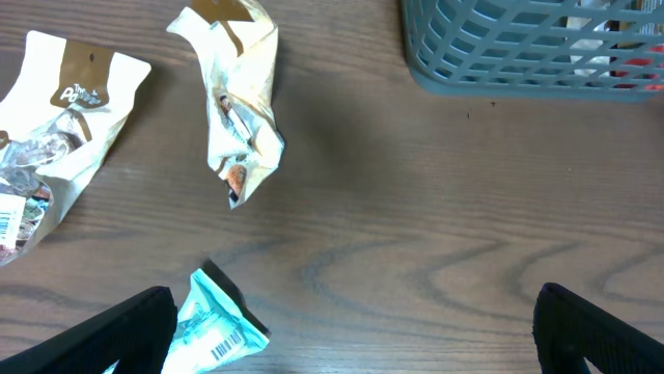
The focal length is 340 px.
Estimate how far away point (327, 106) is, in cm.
36.5
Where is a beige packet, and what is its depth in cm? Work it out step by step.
Position in the image: (67, 103)
Edges: (3, 264), (91, 46)
Apparent span = √((91 - 3)² + (264 - 46)²) = 235 px
Real span ≈ 20.5 cm
Depth = focal length × real span / apparent span = 340 × 20.5 / 235 = 29.7 cm
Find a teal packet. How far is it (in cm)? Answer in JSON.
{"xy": [220, 336], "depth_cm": 27.0}
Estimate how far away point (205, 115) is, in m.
0.346
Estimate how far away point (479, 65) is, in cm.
32.8
